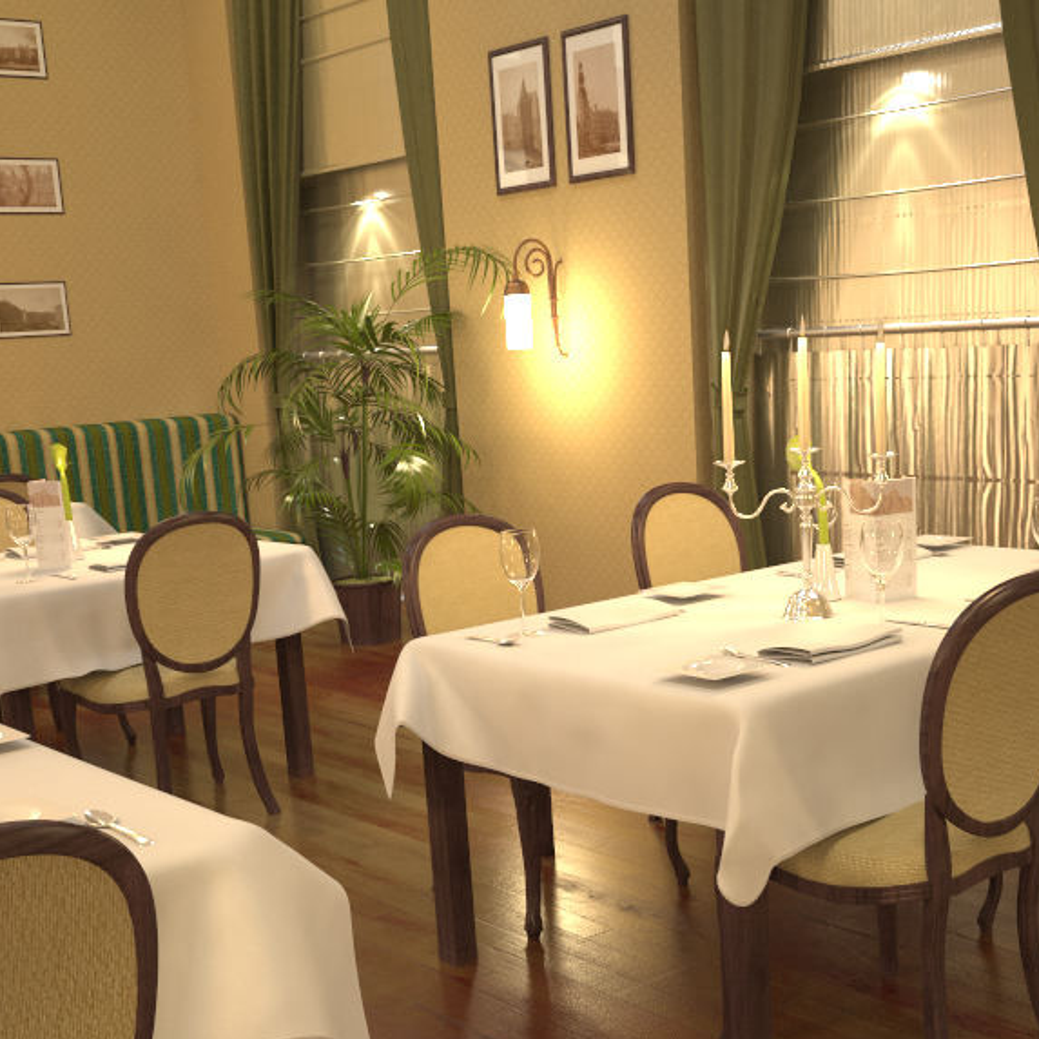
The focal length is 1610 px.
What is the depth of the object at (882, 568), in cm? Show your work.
Edges: (881, 516), (881, 622)
Actual size: about 21.6 cm
Size in the image = 622 - 516 = 106 px
Depth = focal length * actual size / size in the image = 1610 * 21.6 / 106 = 328.1 cm
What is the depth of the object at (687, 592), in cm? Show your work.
Edges: (643, 596), (714, 587)
Actual size: about 16.9 cm
Size in the image = sqrt((714 - 643)^2 + (596 - 587)^2) = 72 px
Depth = focal length * actual size / size in the image = 1610 * 16.9 / 72 = 377.9 cm
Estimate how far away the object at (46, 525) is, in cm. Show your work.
Edges: (42, 479), (56, 572)
Actual size: about 29.5 cm
Size in the image = sqrt((56 - 42)^2 + (572 - 479)^2) = 94 px
Depth = focal length * actual size / size in the image = 1610 * 29.5 / 94 = 505.3 cm
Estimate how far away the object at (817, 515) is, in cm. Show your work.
Edges: (813, 447), (814, 607)
Actual size: about 37.0 cm
Size in the image = sqrt((814 - 813)^2 + (607 - 447)^2) = 160 px
Depth = focal length * actual size / size in the image = 1610 * 37.0 / 160 = 372.3 cm
